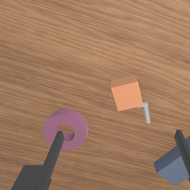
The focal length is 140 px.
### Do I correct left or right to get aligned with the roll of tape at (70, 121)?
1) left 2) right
1)

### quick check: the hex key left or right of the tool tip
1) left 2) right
2)

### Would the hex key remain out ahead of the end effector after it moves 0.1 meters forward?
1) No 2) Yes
1)

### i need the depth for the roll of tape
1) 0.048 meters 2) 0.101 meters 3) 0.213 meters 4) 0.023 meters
3)

